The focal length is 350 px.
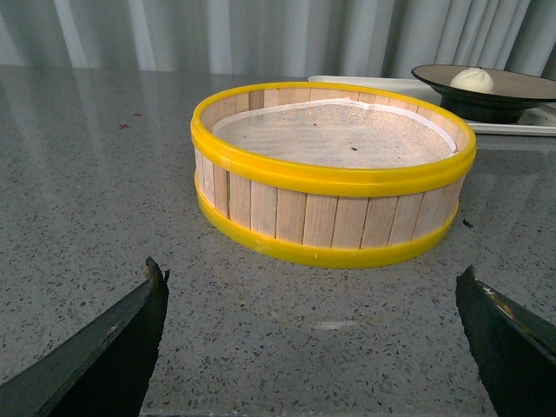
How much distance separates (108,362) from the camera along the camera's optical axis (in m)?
0.070

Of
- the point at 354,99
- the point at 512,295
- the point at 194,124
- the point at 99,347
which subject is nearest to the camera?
the point at 99,347

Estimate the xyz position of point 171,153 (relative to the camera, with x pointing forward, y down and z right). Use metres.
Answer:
(0.358, -0.062, -0.110)

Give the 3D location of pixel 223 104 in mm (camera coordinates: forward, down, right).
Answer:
(313, -98, -49)

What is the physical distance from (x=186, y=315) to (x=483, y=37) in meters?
0.777

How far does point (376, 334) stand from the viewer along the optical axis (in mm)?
173

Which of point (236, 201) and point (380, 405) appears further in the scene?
point (236, 201)

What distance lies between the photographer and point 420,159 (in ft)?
0.980

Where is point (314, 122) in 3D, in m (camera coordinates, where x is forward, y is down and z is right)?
(0.362, -0.095, 0.039)

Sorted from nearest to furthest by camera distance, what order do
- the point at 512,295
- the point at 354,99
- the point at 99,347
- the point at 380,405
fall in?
the point at 99,347, the point at 380,405, the point at 512,295, the point at 354,99

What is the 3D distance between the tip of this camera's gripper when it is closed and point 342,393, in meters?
0.073

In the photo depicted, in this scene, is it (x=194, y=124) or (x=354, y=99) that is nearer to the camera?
(x=194, y=124)

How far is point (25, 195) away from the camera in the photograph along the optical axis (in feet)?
0.897

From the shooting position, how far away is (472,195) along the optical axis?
1.013ft

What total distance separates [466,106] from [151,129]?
0.415 metres

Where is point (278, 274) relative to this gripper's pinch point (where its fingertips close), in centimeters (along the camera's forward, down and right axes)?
(10.8, 1.6, -0.8)

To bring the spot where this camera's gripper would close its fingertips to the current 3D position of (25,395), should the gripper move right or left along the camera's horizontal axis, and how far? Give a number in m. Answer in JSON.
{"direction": "left", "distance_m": 0.051}

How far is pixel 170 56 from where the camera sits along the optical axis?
705mm

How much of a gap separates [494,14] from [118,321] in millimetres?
836

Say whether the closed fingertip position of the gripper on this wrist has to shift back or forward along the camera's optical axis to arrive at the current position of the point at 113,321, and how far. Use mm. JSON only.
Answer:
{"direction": "back", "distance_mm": 26}

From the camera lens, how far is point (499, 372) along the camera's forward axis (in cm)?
8.2

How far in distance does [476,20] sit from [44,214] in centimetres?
76.6

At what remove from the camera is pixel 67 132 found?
1.299 ft

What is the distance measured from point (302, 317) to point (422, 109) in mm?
239

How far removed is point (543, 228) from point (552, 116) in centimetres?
39.5

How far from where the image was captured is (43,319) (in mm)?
173

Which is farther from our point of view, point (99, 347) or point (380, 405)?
point (380, 405)
